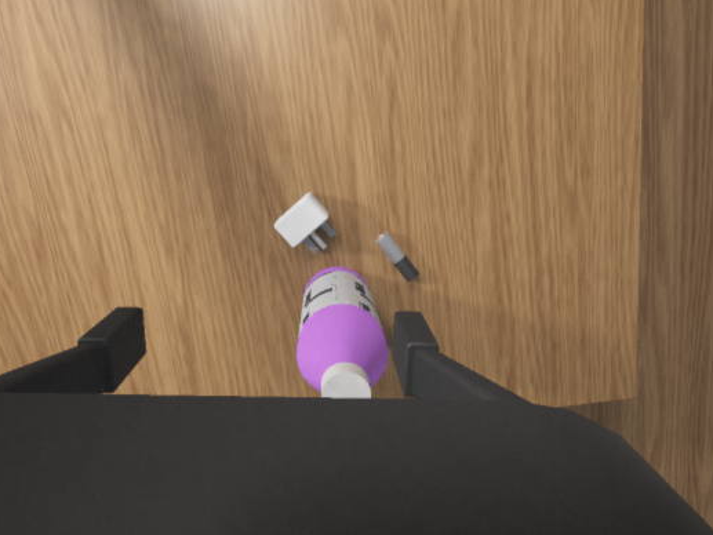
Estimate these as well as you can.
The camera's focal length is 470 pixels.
### camera to the charger near (x=305, y=222) distance pls
Use inches.
15.7 inches

### Which sits closer to the camera, the bottle near (x=341, y=335) or the spot at pixel (x=197, y=210), in this frame?
The bottle near (x=341, y=335)

### Estimate the distance between the camera and the battery near (x=397, y=257). Use inches.
17.0 inches

### Which is farther from the spot the photo was taken from, the spot at pixel (x=597, y=364) or the spot at pixel (x=588, y=414)?
The spot at pixel (x=588, y=414)

### Give me the range from the camera to the spot at pixel (x=595, y=122). Use inches.
16.8 inches

